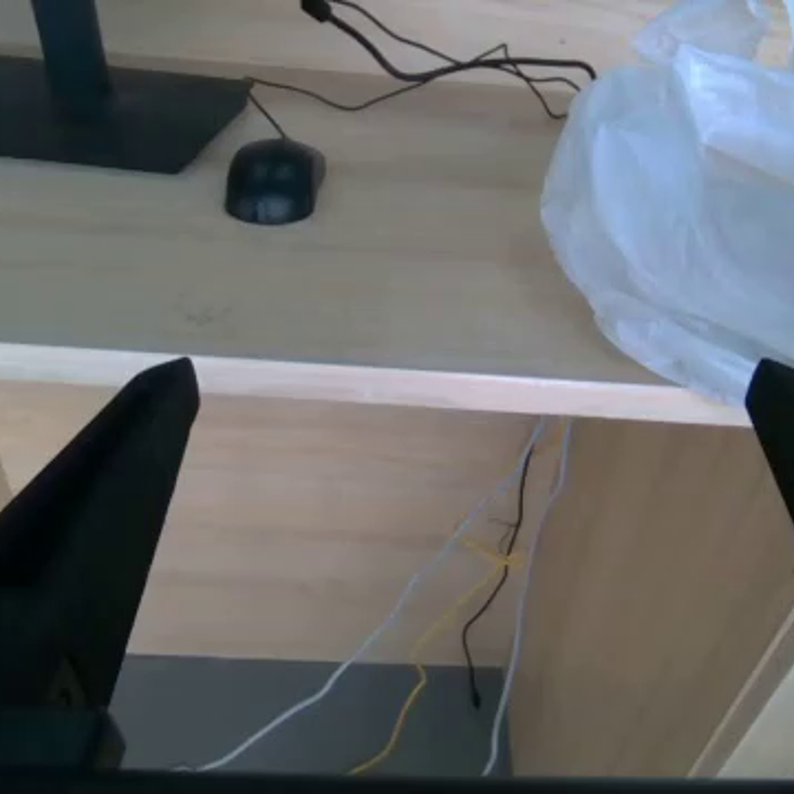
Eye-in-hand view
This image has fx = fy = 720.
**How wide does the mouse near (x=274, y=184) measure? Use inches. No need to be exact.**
My estimate is 2in.

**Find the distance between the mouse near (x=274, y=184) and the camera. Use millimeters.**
Roughly 390mm.

